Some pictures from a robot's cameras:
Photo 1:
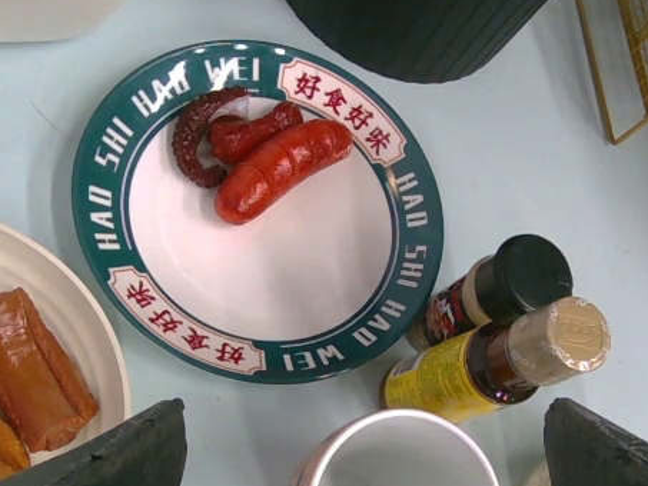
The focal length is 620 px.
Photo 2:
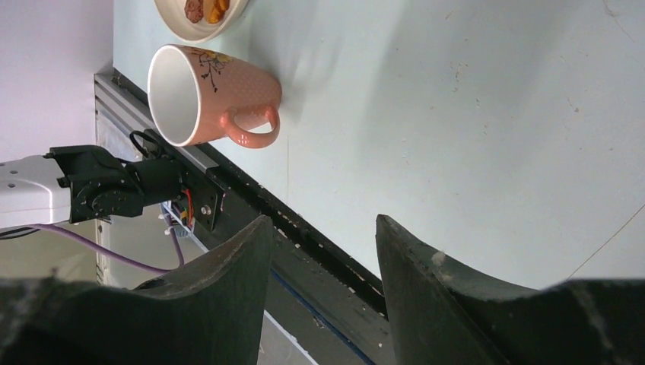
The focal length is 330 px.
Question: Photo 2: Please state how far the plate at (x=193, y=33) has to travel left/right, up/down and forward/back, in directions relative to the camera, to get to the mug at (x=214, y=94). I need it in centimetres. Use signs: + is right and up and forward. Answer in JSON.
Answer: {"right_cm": 6.6, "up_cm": -10.5, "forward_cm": -12.3}

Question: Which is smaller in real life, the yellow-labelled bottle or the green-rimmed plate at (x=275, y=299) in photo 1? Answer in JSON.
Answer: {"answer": "yellow-labelled bottle"}

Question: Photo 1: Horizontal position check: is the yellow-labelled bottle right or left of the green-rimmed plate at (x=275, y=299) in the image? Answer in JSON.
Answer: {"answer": "right"}

